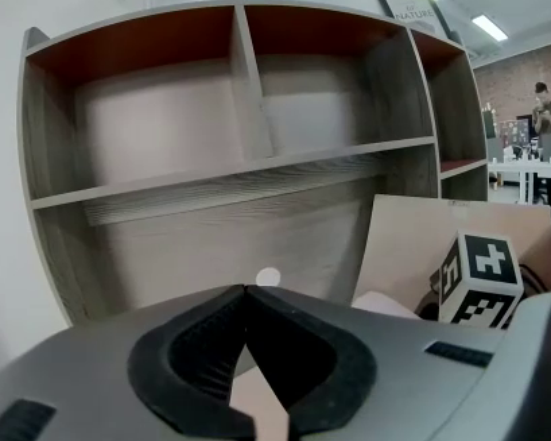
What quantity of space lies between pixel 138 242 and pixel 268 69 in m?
0.412

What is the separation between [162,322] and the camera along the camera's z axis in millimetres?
68

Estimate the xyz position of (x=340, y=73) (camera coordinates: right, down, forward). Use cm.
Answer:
(15.4, -31.6, 37.6)

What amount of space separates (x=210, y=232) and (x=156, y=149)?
180 mm

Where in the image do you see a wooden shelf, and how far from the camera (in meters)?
(244, 182), 0.355 meters

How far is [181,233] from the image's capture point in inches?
13.40

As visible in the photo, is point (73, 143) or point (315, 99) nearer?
point (73, 143)

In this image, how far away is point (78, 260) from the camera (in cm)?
23.7

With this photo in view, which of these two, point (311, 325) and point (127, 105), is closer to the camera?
point (311, 325)

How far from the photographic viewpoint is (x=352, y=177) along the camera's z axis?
0.419m

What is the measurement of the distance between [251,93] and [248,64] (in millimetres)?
40

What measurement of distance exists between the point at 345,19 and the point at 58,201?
0.522m

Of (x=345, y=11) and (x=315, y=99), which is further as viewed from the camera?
(x=315, y=99)

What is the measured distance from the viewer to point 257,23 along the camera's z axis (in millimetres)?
231

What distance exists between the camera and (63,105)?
0.200 metres

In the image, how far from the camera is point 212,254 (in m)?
0.362

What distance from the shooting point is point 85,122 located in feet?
0.805

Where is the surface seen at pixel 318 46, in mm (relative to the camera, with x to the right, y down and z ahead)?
(101, -347, 326)
